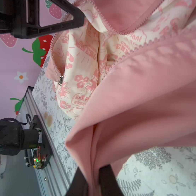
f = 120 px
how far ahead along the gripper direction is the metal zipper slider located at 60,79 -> 15.0 cm
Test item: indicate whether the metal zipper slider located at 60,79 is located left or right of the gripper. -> Left
